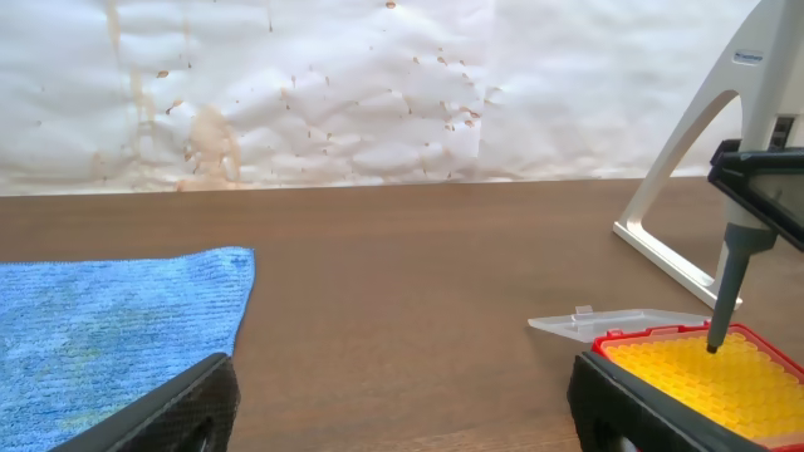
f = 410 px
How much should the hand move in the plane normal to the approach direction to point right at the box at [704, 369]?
Right by 19.1 cm; down by 12.2 cm.
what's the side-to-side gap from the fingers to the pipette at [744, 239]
Right by 16.5 cm.
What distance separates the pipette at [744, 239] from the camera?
19.7 cm.
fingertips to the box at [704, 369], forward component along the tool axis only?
13.2 cm.
